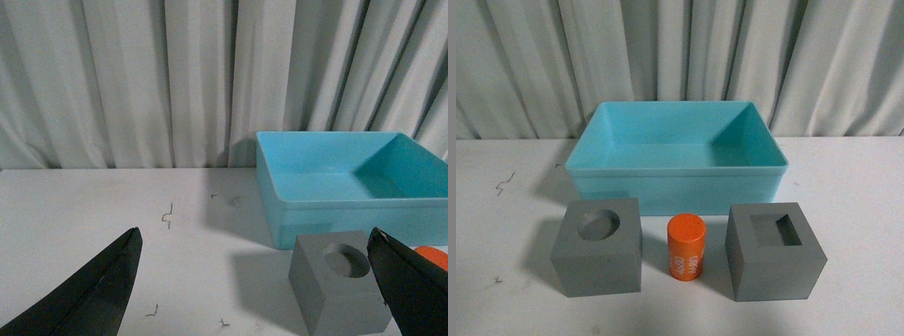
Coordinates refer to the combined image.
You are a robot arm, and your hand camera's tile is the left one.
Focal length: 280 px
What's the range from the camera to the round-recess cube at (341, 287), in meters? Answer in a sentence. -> Relative to the camera, the round-recess cube at (341, 287) sits at a depth of 0.282 meters.
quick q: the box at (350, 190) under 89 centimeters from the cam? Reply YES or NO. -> YES
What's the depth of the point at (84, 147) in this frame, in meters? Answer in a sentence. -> In camera coordinates, the point at (84, 147) has a depth of 0.586 meters.
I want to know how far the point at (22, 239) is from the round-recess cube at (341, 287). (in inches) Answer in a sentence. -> Going straight from the point at (22, 239) to the round-recess cube at (341, 287) covers 18.7 inches.
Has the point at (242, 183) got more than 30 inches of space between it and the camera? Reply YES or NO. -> NO
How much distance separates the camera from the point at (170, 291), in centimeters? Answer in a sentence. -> From where the picture was taken, the point at (170, 291) is about 37.0 centimeters away.
